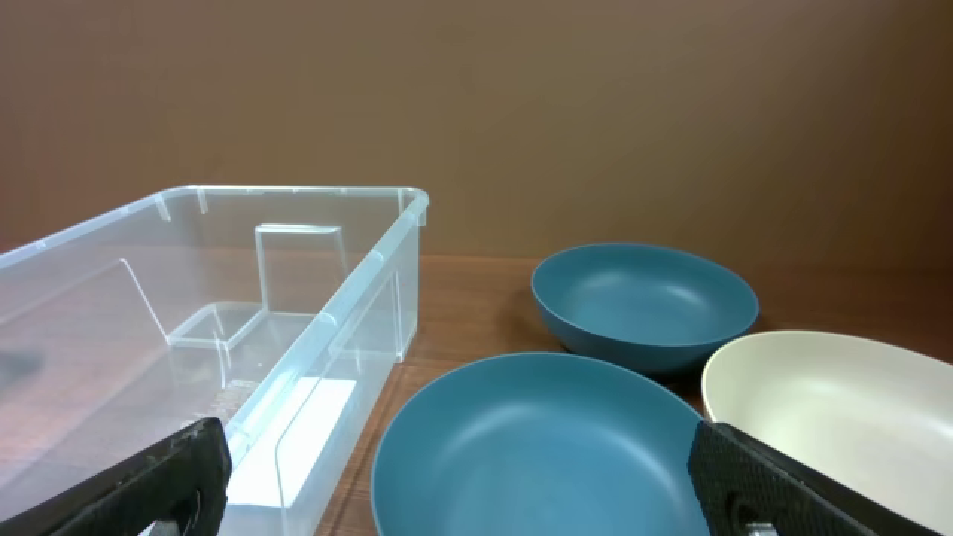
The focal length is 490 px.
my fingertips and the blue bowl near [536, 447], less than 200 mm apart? No
